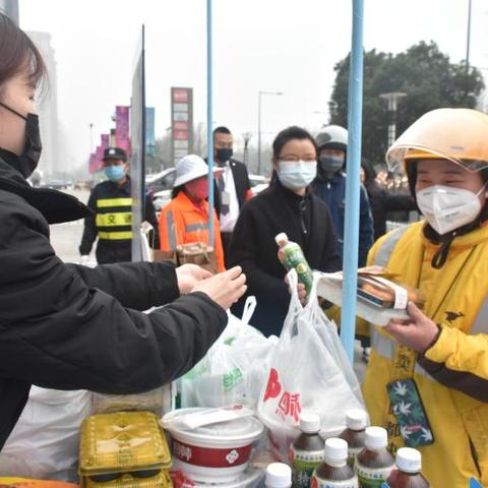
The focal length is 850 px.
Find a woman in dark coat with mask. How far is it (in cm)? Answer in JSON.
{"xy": [289, 221], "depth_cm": 354.7}
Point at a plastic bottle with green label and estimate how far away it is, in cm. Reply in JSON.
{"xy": [294, 259], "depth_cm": 239.4}
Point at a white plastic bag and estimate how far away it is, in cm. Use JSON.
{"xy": [307, 374], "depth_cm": 227.1}
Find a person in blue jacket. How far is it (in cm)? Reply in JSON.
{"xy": [338, 188], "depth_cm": 460.4}
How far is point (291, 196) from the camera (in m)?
3.594
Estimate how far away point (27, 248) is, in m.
1.885
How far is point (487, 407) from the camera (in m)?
2.371
